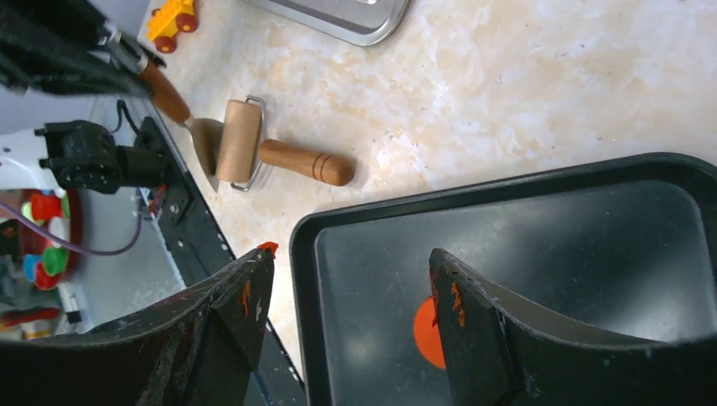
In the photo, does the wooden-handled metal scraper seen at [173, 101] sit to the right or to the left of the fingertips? left
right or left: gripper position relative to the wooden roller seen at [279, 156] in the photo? right
